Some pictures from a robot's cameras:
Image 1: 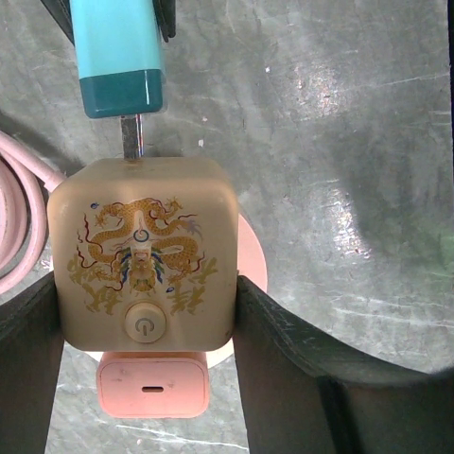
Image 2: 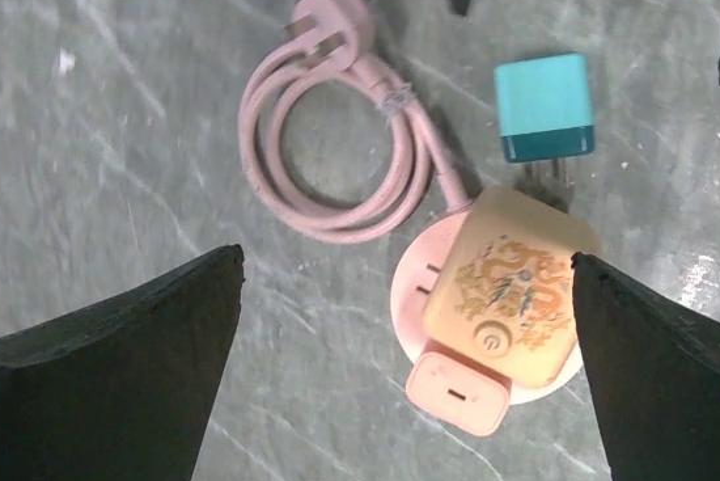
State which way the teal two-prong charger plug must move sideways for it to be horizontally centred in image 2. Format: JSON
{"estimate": "left"}
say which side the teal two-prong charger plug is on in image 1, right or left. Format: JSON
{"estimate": "left"}
